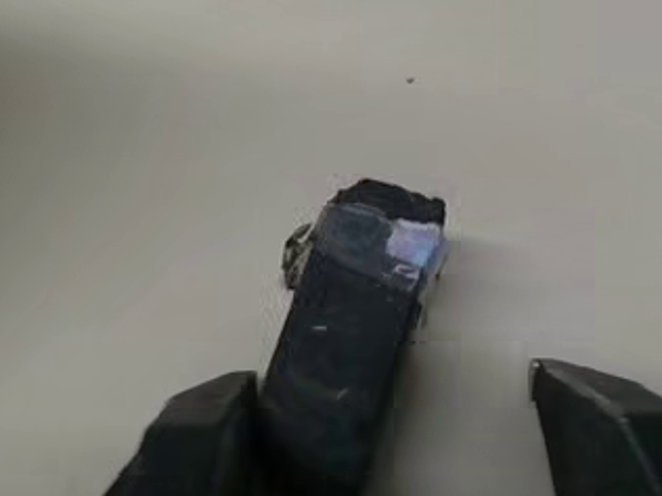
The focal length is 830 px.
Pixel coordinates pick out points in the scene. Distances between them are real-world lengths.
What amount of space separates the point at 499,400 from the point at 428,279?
19 mm

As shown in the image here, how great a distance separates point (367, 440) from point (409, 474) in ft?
0.033

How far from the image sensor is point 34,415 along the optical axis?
10.4 centimetres

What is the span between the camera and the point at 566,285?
0.112 m

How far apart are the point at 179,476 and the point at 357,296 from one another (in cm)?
3.1

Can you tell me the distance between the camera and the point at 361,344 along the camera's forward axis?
92 millimetres

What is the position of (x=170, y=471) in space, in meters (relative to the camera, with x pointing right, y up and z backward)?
(-0.014, -0.020, -0.072)

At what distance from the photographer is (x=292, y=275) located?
0.340 feet

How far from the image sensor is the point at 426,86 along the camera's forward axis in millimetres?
134

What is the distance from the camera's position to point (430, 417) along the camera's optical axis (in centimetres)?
10.1

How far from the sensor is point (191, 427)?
0.078 m

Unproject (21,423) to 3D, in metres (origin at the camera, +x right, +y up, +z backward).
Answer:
(-0.040, -0.023, -0.104)

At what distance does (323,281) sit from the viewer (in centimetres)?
9.5

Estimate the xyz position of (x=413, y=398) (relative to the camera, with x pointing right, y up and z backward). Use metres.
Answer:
(0.010, -0.019, -0.102)

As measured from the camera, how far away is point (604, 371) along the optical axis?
10.4cm

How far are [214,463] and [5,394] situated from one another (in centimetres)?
4.6

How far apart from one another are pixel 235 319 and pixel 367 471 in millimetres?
28
